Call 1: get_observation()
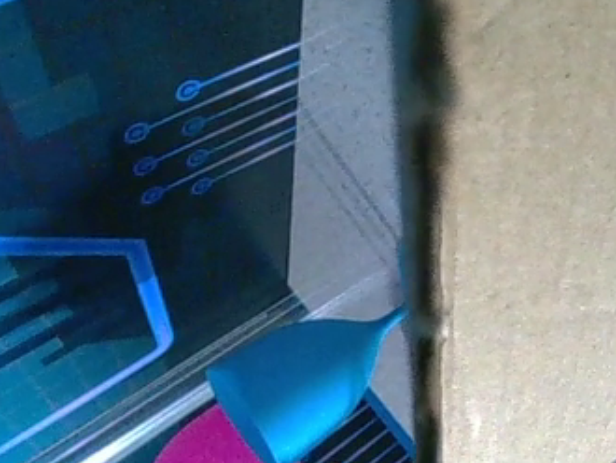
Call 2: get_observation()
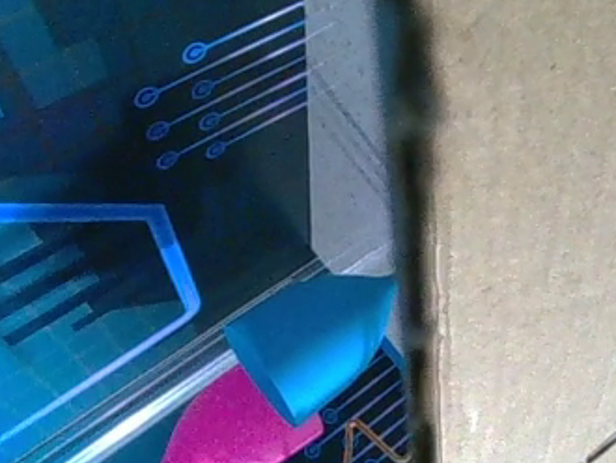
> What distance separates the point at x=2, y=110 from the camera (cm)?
It's about 44.4 cm away.
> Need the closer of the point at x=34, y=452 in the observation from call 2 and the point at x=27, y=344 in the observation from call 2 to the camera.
The point at x=27, y=344 in the observation from call 2, it seems.
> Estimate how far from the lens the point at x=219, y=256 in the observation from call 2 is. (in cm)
About 73.2 cm from the camera.
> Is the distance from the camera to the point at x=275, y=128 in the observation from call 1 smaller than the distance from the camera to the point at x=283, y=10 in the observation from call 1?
Nope
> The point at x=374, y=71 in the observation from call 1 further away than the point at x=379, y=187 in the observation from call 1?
Nope
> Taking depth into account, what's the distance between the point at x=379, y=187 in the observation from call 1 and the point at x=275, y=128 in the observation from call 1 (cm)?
They're about 10.8 cm apart.
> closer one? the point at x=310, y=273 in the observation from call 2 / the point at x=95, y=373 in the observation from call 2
Pretty sure it's the point at x=95, y=373 in the observation from call 2.
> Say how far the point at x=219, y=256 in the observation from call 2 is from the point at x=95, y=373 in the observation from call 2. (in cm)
They're about 17.4 cm apart.
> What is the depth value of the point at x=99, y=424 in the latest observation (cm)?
Estimated at 80.0 cm.
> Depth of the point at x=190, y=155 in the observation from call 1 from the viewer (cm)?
It's roughly 54.8 cm from the lens.
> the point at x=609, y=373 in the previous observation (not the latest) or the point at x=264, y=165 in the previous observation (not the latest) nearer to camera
The point at x=609, y=373 in the previous observation (not the latest) is the nearer one.
